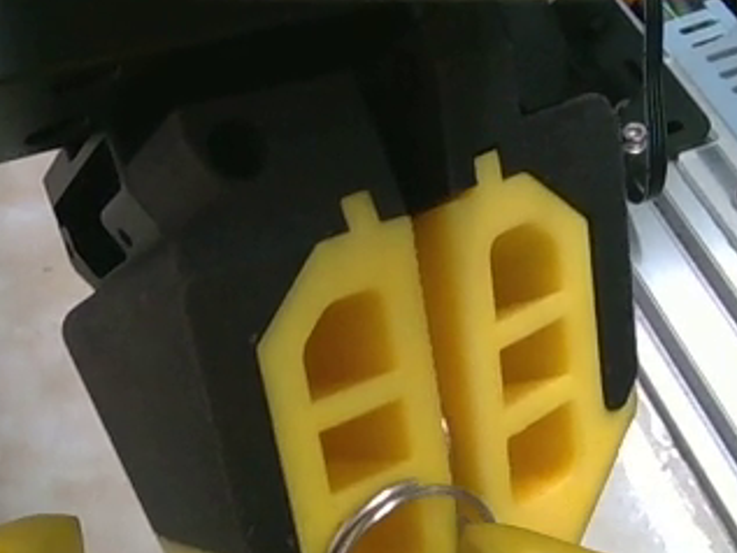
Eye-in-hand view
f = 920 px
Looking through the camera, the spot at pixel [501, 77] is about 10 cm away.
When the spot at pixel [38, 189] and the spot at pixel [566, 180] are compared by camera distance, the farther is the spot at pixel [38, 189].
The camera sees the spot at pixel [296, 335] at a depth of 9 cm.
The spot at pixel [587, 496] has a depth from the camera of 12 cm.
The depth at the spot at pixel [542, 507] is 11 cm.
